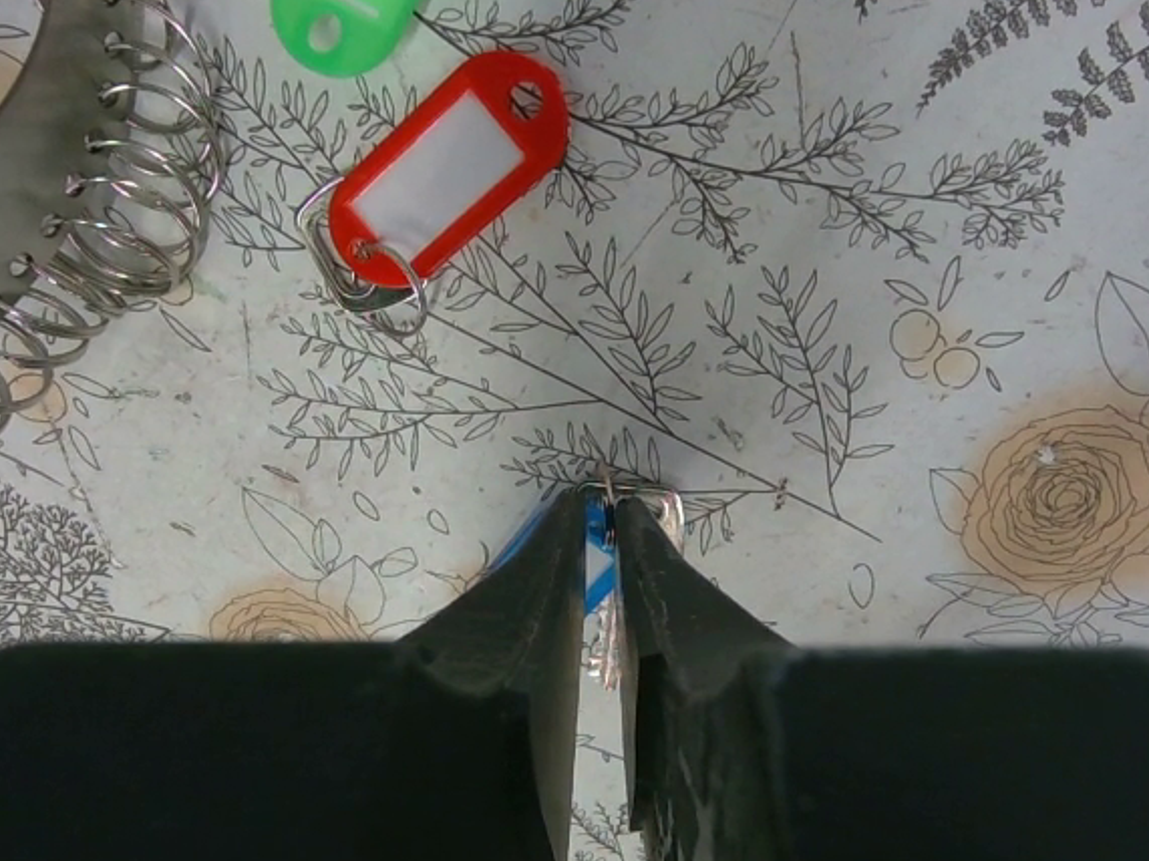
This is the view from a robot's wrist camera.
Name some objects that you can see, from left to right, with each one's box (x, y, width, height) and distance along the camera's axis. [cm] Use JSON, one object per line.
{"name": "metal ring with hooks", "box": [296, 177, 135, 161], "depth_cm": 14.7}
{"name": "red key tag", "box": [328, 52, 241, 238], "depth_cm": 13.1}

